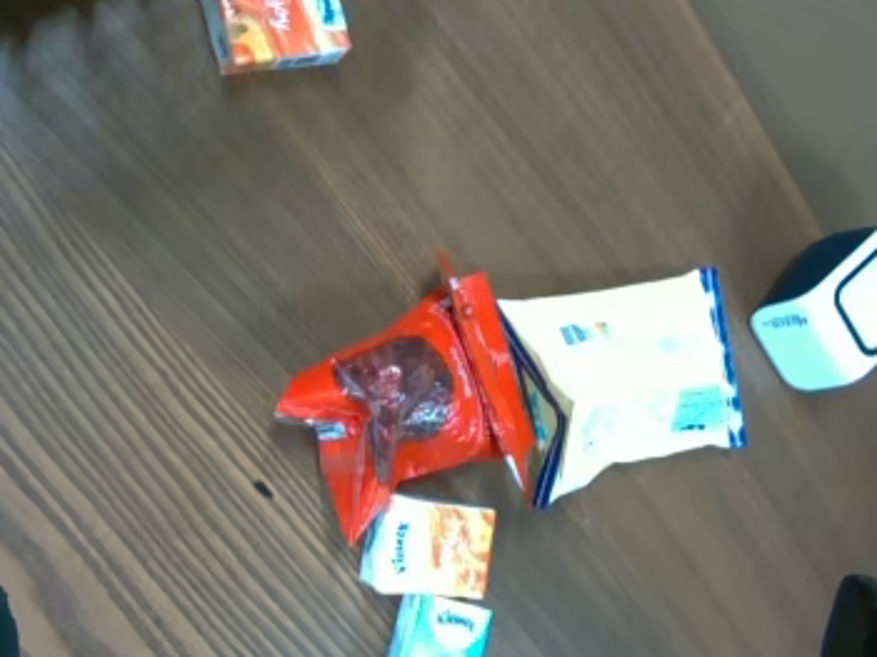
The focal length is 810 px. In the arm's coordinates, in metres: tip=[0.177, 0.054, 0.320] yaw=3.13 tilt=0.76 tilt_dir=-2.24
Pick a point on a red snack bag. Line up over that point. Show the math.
Red snack bag: pixel (411, 405)
Going straight down, the gripper lands at: (60, 475)
Gap right in the picture ≈ 0.167 m
Gap up in the picture ≈ 0.037 m
Picture right, in the arm's axes = (cos(yaw), sin(yaw)) = (cos(3.13), sin(3.13)) = (-1.000, 0.012)
Picture up, in the arm's axes = (-sin(yaw), cos(yaw)) = (-0.012, -1.000)
Move = gap right × picture right + gap up × picture up = 0.167 × (-1.000, 0.012) + 0.037 × (-0.012, -1.000) = (-0.167, -0.035) m
Goal = tip + move = (0.177, 0.054) + (-0.167, -0.035) = (0.010, 0.019) m
Length of the move = √((-0.167)² + (-0.035)²) = 0.171 m
Already lined up (within 0.02 m)? 0.171 ≥ 0.02, so no
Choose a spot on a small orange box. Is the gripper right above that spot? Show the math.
Small orange box: pixel (273, 3)
Going straight down, the gripper lands at: (60, 475)
Gap right in the picture ≈ 0.087 m
Gap up in the picture ≈ 0.251 m
Picture right, in the arm's axes = (cos(yaw), sin(yaw)) = (cos(3.13), sin(3.13)) = (-1.000, 0.012)
Picture up, in the arm's axes = (-sin(yaw), cos(yaw)) = (-0.012, -1.000)
Move = gap right × picture right + gap up × picture up = 0.087 × (-1.000, 0.012) + 0.251 × (-0.012, -1.000) = (-0.090, -0.250) m
Goal = tip + move = (0.177, 0.054) + (-0.090, -0.250) = (0.087, -0.196) m
Length of the move = √((-0.090)² + (-0.250)²) = 0.266 m
Lined up (within 0.02 m)? 0.266 ≥ 0.02, so no
